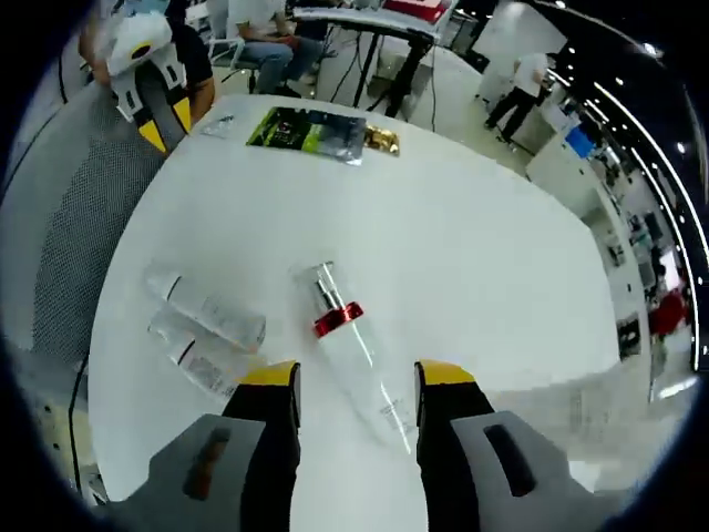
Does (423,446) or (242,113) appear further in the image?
(242,113)

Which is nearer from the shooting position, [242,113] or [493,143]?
[242,113]

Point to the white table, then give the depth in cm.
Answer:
(475, 232), 30.0 cm

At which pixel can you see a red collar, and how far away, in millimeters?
[337, 319], 162 millimeters

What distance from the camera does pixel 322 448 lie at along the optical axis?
148 millimetres

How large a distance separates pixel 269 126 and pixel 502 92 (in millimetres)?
4206

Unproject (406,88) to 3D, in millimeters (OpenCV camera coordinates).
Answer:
(141, -497, 525)

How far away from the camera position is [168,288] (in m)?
0.14

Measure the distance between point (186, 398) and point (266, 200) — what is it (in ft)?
0.69

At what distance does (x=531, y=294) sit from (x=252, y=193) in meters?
0.41

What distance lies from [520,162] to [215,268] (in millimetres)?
3348

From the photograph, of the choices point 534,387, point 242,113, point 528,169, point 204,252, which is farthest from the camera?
point 528,169

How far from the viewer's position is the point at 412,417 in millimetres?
177

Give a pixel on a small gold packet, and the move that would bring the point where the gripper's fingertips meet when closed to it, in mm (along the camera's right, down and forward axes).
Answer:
(381, 140), offset (28, -245, 203)

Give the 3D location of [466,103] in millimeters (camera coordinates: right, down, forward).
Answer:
(890, -1277, 1419)

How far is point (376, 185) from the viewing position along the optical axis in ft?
0.92

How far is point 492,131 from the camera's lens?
2441mm

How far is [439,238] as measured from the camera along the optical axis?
0.896ft

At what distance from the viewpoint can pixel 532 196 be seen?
0.43 meters

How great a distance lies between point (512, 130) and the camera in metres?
2.21
